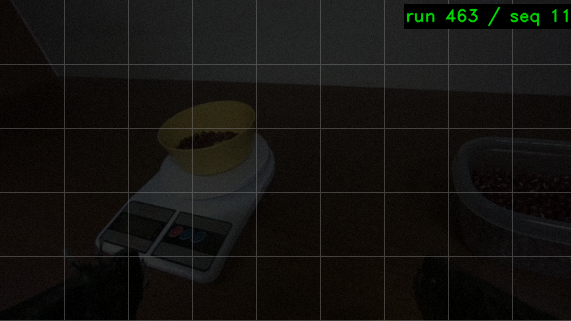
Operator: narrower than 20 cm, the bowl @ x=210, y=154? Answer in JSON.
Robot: {"result": true}
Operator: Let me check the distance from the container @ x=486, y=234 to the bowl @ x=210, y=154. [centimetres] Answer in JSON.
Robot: {"result_cm": 26.6}
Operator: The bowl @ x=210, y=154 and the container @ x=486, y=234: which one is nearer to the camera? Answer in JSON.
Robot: {"result": "container"}
